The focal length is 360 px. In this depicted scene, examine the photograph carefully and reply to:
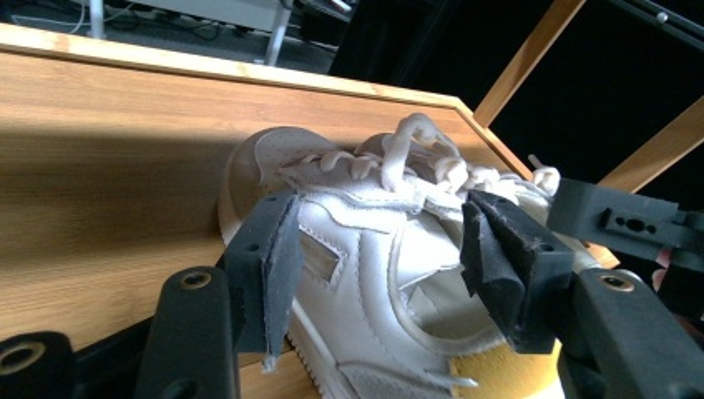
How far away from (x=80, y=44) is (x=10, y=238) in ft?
0.44

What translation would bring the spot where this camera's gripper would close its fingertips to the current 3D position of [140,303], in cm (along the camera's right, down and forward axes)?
(-8.5, 2.9, 1.4)

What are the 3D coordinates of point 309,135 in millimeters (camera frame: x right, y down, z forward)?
(-21, -31, 177)

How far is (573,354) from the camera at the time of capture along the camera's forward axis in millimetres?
65

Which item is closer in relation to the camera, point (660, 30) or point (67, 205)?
point (67, 205)

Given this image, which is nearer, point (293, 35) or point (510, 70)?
point (510, 70)

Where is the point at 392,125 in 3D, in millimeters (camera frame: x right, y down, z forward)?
(34, -63, 307)

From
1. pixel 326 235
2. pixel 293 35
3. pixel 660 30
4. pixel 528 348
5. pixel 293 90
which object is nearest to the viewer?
pixel 528 348

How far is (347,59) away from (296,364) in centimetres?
155.7

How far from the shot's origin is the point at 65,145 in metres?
0.16

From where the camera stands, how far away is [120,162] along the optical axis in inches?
6.52

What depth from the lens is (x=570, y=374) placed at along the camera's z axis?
0.210ft

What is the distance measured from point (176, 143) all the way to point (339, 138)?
11.1 cm

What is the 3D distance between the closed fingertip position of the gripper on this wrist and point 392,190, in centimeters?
1.8

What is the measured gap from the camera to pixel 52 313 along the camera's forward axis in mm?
115

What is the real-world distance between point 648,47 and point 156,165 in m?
1.16

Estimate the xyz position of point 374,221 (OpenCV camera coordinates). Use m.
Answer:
(0.007, 0.007, 0.122)

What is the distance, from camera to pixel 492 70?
1235 millimetres

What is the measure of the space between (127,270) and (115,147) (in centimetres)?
6.9

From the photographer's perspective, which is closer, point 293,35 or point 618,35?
point 618,35

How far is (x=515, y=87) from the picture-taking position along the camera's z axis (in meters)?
0.34

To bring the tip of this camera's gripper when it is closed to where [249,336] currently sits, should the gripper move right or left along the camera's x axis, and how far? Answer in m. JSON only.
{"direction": "left", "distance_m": 0.031}

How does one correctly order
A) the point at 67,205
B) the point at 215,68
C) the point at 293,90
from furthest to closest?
the point at 293,90
the point at 215,68
the point at 67,205

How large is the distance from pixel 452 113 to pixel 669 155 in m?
0.18

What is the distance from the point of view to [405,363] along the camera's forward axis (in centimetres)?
11.0

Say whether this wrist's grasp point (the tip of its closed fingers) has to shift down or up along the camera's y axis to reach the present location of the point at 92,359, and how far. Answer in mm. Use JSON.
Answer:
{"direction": "down", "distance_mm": 18}

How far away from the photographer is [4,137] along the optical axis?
150 mm
